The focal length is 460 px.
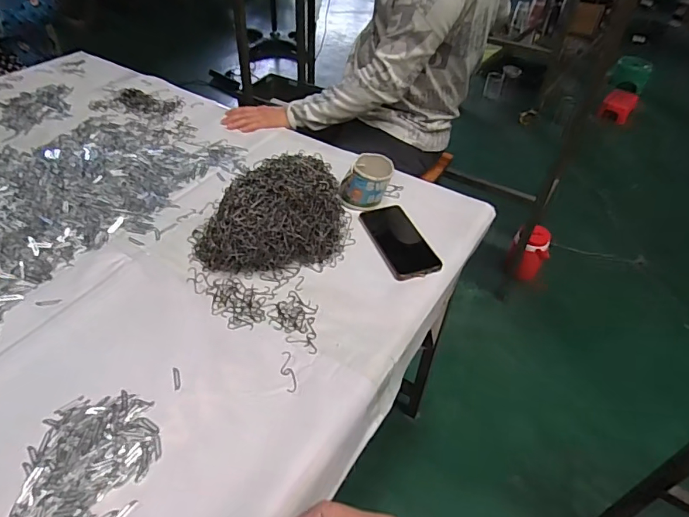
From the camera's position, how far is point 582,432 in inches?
53.02

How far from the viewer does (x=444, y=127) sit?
1.153m

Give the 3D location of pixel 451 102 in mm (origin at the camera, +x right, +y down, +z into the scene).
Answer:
(254, -371, 1104)

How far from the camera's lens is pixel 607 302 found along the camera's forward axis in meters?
1.902

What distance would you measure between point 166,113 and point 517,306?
135.5 cm

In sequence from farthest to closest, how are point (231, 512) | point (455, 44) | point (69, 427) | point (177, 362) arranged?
point (455, 44) → point (177, 362) → point (69, 427) → point (231, 512)

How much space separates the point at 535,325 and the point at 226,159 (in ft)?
4.333

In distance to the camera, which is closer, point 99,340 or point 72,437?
point 72,437

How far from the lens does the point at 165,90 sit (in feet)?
3.795

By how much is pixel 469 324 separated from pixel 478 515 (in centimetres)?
71.5

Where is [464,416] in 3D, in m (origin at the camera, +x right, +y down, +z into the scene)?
(0.348, 0.460, 1.351)

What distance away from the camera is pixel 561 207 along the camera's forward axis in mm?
2141

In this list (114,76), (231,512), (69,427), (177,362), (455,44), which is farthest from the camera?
(114,76)

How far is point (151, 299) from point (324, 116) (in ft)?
1.901

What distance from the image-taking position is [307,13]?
2.558 meters

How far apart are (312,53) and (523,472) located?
2352mm

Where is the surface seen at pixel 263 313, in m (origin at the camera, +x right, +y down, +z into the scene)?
(-0.115, 0.079, 0.659)

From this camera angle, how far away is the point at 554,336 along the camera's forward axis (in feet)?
6.034

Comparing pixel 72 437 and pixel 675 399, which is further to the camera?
pixel 675 399

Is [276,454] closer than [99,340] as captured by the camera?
Yes

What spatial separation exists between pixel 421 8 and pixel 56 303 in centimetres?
79.9

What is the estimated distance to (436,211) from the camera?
0.851 metres

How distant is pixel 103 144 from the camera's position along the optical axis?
954 mm
